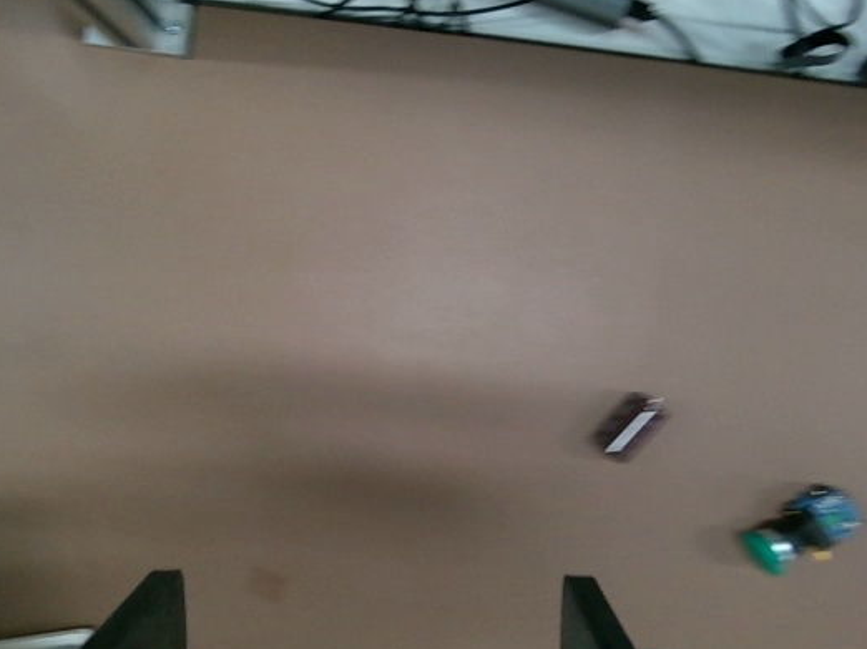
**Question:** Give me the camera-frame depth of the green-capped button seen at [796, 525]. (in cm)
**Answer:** 48.6 cm

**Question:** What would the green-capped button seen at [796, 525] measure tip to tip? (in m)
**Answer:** 0.086 m

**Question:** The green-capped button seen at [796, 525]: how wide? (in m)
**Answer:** 0.047 m

